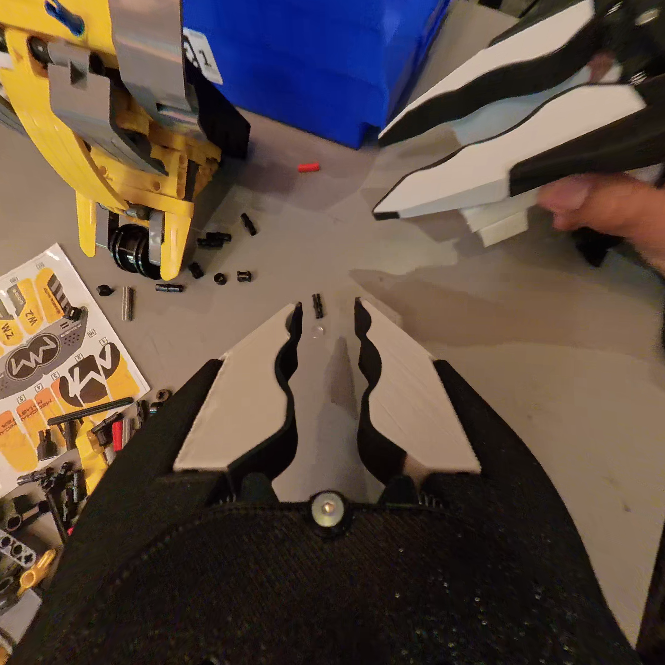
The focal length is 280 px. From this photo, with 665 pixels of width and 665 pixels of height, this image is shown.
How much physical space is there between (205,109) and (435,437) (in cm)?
19.8

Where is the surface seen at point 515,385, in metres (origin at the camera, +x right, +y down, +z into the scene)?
(0.114, 0.033, 0.173)

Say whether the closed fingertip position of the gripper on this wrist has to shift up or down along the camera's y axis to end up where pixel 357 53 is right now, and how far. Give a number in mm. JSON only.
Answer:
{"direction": "up", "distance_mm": 136}

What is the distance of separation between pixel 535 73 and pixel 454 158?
0.189 feet

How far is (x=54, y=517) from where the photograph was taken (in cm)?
15.0

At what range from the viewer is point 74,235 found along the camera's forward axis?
0.196 m

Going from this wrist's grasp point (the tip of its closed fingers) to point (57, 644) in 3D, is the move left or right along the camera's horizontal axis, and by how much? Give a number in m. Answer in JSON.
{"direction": "left", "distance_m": 0.039}

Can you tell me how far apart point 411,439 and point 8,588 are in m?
0.217

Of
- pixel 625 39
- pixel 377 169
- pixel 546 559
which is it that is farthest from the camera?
pixel 377 169

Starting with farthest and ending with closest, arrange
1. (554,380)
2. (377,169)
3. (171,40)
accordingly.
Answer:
(377,169)
(554,380)
(171,40)

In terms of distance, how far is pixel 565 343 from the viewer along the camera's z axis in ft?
0.590

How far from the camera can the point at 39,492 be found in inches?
6.14

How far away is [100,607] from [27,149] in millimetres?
319

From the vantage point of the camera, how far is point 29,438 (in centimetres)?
16.3

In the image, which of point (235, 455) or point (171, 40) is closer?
point (235, 455)

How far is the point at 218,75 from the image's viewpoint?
20.4 cm

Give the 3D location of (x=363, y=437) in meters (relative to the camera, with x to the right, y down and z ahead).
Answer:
(0.008, 0.029, 0.077)

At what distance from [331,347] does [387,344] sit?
0.261 ft

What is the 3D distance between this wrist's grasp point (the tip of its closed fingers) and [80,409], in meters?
0.160

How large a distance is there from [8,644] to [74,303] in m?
0.178

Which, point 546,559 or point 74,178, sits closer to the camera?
point 546,559

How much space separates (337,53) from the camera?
154 millimetres

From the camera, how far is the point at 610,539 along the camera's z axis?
153mm

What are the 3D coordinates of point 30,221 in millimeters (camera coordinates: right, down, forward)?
(-215, -79, 199)

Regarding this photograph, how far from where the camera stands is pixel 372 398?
8.0 centimetres

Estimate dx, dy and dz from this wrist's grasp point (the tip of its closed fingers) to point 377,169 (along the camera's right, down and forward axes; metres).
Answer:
(0.034, -0.110, 0.060)
